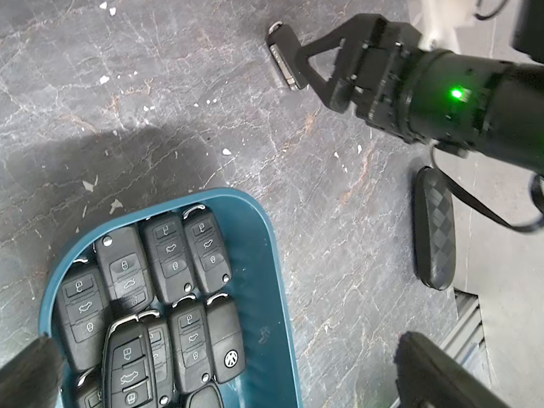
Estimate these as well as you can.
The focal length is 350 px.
Input: Determine whether the gripper is lined up with the dark teal storage box at column 262, row 274 to a tolerance of 5 centimetres. Return a boolean.
Output: false
